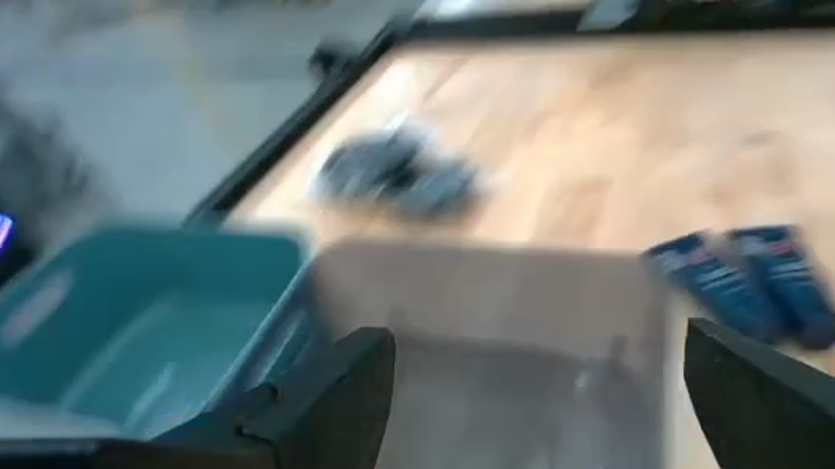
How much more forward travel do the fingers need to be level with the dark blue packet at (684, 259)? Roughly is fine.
Approx. 0.22 m
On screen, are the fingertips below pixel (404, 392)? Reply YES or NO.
NO
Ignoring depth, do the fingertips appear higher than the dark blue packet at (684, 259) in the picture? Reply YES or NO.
NO
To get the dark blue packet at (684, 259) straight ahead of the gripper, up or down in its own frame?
Down
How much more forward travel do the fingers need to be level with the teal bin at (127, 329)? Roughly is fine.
Approx. 0.24 m
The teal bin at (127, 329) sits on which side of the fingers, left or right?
Left
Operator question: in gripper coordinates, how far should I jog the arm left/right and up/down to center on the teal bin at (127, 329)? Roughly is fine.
Left 0.28 m, then down 0.13 m
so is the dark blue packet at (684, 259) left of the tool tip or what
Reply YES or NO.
NO
